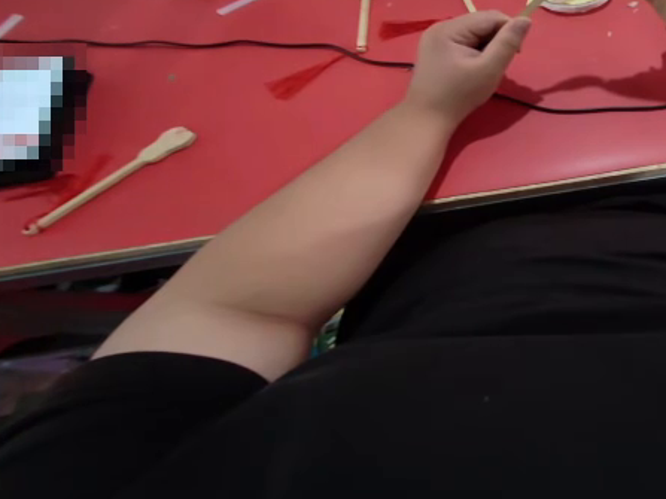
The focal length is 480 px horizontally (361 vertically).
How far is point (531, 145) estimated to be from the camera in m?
0.556

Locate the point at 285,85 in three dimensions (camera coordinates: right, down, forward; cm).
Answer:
(-5.4, -21.9, 54.6)

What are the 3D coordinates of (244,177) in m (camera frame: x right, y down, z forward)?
(-0.078, -0.091, 0.537)

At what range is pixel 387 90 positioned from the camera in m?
0.501

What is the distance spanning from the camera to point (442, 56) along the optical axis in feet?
1.200

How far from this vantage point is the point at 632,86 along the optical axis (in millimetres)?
366

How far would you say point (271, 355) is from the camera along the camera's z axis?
36.1 cm

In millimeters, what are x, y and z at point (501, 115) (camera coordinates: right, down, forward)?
(131, -155, 417)

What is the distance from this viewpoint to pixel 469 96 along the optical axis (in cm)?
37.7

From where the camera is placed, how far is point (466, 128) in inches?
16.66

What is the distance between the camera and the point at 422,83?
380 millimetres

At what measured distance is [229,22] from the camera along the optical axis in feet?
2.001
